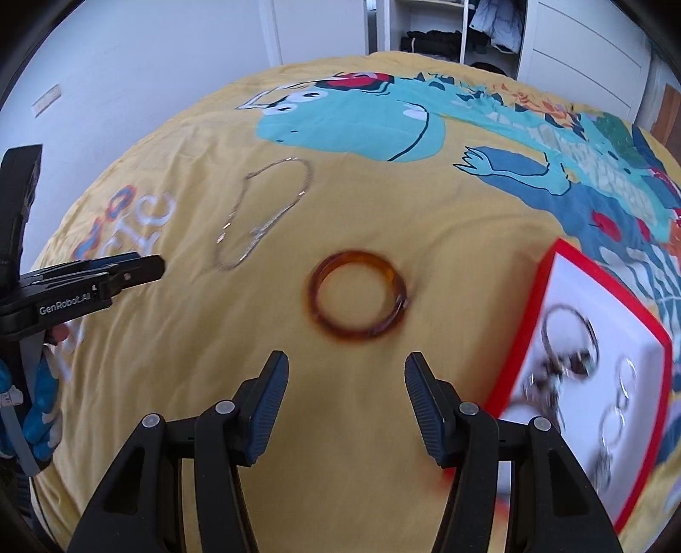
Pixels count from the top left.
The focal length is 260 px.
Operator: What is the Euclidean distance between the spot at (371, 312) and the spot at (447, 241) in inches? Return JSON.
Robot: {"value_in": 3.7}
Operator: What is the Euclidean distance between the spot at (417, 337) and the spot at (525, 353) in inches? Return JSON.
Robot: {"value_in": 3.0}
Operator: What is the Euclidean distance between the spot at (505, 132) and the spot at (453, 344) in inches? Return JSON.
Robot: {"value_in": 15.5}
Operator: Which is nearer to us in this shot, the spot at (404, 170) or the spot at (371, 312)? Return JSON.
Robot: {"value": "spot at (371, 312)"}
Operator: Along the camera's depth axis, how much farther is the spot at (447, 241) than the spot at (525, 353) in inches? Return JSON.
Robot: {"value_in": 3.3}
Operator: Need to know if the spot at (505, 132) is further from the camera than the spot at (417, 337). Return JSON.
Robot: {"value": true}
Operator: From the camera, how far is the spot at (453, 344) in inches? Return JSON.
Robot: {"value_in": 6.7}
